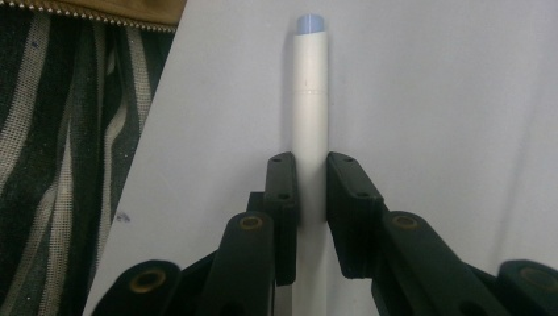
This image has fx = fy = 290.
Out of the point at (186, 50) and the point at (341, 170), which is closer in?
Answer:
Between the point at (186, 50) and the point at (341, 170), the one more in the foreground is the point at (341, 170).
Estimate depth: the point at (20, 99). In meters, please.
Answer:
Looking through the camera, the point at (20, 99) is about 0.120m away.
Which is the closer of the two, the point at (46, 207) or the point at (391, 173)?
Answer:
Of the point at (391, 173) and the point at (46, 207), the one nearer the lens is the point at (391, 173).
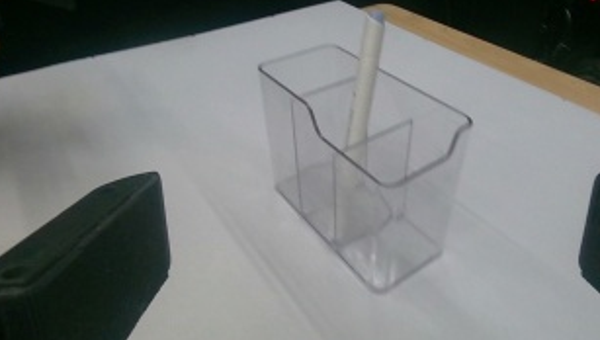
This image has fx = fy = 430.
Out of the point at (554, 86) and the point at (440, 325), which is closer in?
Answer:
Between the point at (554, 86) and the point at (440, 325), the one more in the foreground is the point at (440, 325).
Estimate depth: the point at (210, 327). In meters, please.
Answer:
Looking through the camera, the point at (210, 327) is about 0.244m away.
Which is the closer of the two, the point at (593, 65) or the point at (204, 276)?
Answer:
Of the point at (204, 276) and the point at (593, 65), the one nearer the lens is the point at (204, 276).
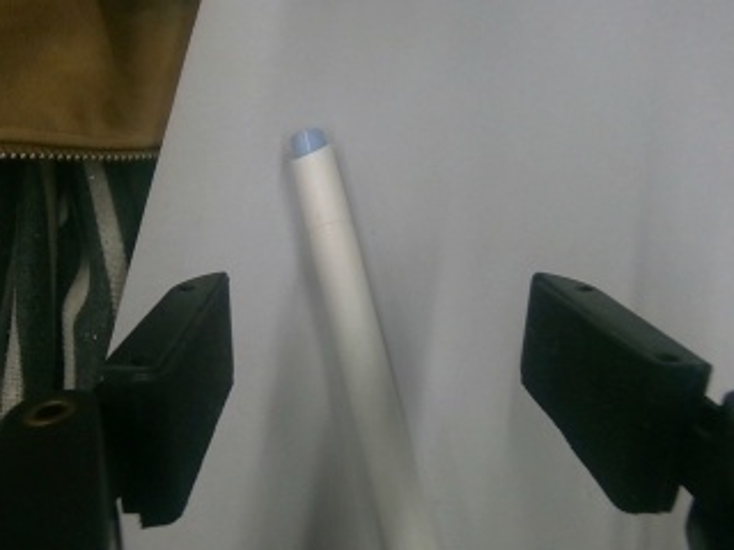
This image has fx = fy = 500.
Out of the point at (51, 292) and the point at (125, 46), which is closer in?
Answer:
Between the point at (51, 292) and the point at (125, 46), the one more in the foreground is the point at (51, 292).
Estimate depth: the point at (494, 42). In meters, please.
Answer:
Looking through the camera, the point at (494, 42) is about 0.158m away.
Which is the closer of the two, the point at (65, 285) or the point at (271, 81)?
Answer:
Of the point at (271, 81) and the point at (65, 285), the one nearer the lens is the point at (271, 81).
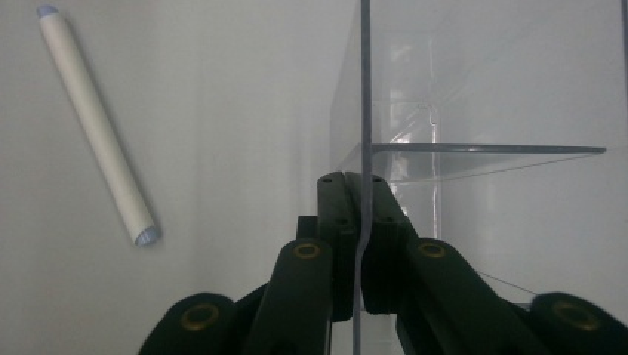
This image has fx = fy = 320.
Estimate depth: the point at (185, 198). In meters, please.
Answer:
Looking through the camera, the point at (185, 198) is about 0.191m away.
